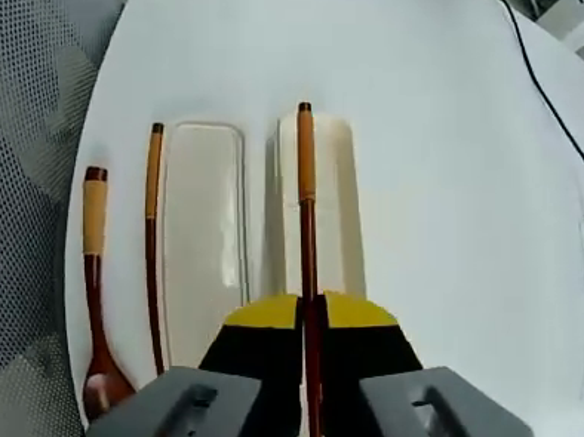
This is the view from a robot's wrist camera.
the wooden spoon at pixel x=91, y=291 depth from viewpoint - 15.8 centimetres
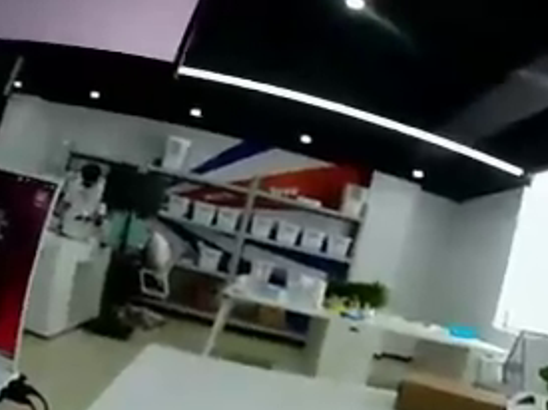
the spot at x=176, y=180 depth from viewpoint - 696.0 centimetres
